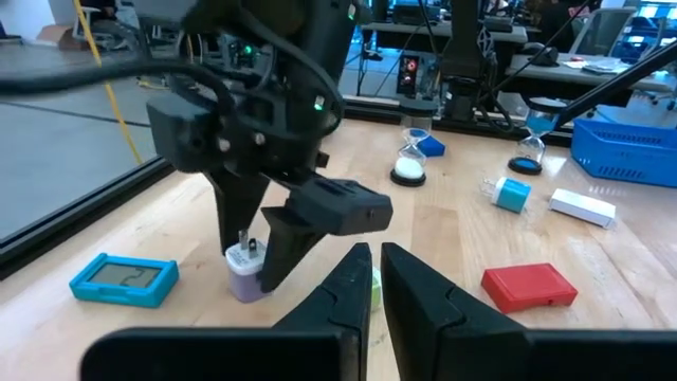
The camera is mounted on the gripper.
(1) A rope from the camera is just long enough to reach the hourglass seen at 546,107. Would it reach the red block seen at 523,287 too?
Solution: yes
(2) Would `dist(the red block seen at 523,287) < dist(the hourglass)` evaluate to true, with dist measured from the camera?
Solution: yes
